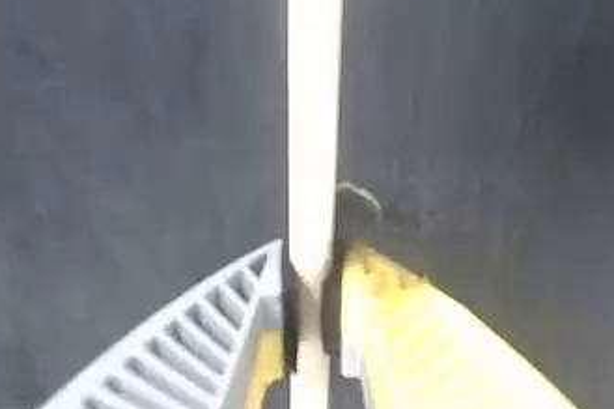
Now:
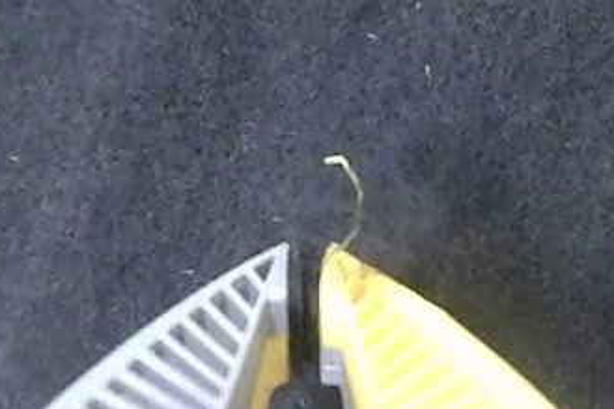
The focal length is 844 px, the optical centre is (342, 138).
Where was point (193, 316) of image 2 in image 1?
on the gripper
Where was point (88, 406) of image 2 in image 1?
on the gripper
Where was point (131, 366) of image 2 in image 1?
on the gripper
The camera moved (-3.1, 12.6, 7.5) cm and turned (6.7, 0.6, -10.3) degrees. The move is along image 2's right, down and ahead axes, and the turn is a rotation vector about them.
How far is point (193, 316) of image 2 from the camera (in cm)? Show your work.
In image 1: it moves with the camera, so can't triangulate
Estimated depth ≈ 11.0 cm
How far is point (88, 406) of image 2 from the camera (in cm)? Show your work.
In image 1: it moves with the camera, so can't triangulate
Estimated depth ≈ 9.4 cm
